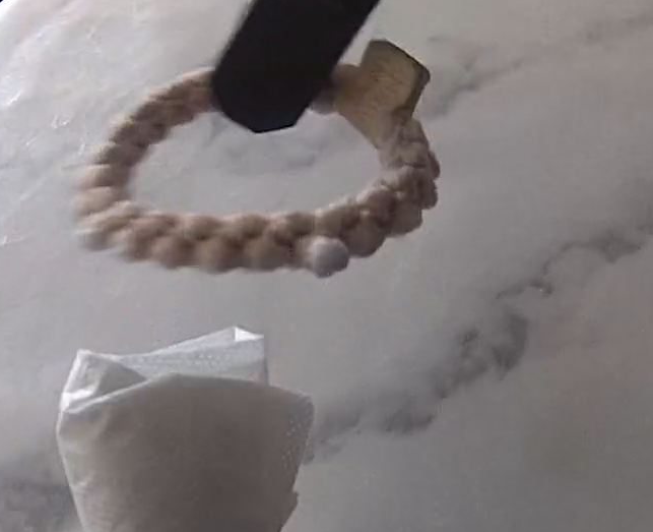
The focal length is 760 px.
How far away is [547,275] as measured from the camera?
0.21m

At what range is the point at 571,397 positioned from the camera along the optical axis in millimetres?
192

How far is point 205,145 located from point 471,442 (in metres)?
0.14

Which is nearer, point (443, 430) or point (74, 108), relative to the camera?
point (443, 430)

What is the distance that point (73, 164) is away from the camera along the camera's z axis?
279 mm

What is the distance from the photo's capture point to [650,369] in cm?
19.2

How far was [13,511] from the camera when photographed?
0.20 m

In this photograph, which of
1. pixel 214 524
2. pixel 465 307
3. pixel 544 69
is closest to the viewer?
pixel 214 524

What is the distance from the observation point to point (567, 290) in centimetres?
21.1

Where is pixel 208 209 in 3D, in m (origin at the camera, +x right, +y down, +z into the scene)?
(-0.039, -0.019, 0.251)

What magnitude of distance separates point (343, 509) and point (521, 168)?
0.12 metres

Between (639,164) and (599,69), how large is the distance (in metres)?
0.05

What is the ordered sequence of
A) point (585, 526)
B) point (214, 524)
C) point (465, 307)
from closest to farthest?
1. point (214, 524)
2. point (585, 526)
3. point (465, 307)

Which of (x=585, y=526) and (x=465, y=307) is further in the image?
(x=465, y=307)

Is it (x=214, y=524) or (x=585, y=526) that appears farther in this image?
(x=585, y=526)

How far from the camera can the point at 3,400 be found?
0.725 ft

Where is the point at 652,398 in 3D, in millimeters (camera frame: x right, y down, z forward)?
(88, 31, 188)

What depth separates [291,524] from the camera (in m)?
0.18

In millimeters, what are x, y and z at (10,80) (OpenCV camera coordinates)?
(-142, -92, 325)

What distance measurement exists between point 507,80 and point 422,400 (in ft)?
0.42

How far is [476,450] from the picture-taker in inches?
7.38

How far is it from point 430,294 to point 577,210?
0.06 meters

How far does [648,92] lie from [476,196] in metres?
0.08
